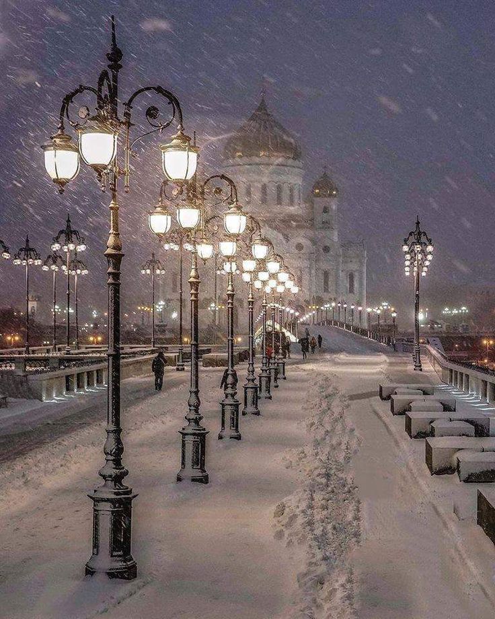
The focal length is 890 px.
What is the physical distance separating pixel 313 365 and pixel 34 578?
149ft

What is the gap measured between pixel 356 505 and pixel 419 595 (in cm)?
359

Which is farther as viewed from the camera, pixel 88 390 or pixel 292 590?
pixel 88 390

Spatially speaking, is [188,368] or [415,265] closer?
[415,265]

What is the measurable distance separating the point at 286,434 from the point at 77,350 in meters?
38.0

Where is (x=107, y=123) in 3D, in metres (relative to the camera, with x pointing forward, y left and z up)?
(9.05, 1.41, 1.88)

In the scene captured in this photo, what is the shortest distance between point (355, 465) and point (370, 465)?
0.31 m

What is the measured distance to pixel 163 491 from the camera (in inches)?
507

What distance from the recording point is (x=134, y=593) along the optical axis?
8.29 m

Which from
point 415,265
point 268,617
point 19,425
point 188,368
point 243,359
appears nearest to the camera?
point 268,617

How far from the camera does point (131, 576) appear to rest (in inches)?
344

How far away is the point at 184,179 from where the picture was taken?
10.7m

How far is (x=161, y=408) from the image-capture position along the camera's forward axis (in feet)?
85.0

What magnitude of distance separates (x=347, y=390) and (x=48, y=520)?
847 inches

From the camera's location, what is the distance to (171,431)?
20453 millimetres

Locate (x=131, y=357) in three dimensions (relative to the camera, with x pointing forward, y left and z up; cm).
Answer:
(4850, 630, -261)

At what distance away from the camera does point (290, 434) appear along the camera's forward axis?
63.6 ft

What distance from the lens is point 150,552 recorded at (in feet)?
31.3

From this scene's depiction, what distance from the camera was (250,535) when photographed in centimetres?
1016

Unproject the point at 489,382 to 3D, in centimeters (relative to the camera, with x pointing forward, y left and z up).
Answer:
(2734, -742, -223)

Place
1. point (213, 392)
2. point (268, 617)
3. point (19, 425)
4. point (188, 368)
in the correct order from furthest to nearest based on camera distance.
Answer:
point (188, 368) > point (213, 392) > point (19, 425) > point (268, 617)

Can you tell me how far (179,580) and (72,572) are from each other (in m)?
1.14

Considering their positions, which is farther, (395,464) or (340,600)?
(395,464)
